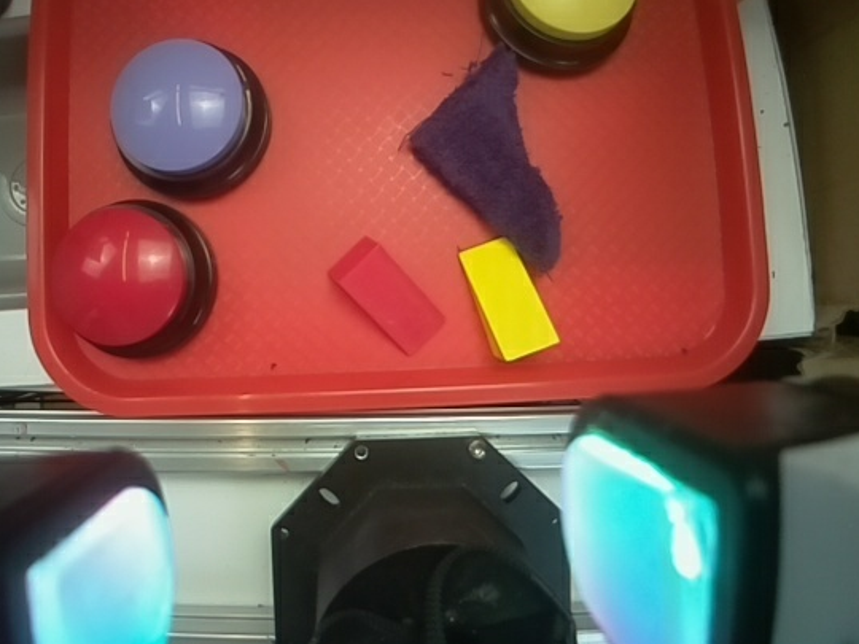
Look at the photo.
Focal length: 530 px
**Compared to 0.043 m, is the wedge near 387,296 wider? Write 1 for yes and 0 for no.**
0

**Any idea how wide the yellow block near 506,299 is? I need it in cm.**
3.2 cm

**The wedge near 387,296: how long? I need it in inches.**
That's around 2.6 in.

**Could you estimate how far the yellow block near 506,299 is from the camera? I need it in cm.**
I'd say 28.0 cm.

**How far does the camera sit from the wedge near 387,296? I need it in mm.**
Approximately 278 mm.

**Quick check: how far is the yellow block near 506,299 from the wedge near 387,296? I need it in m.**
About 0.064 m apart.

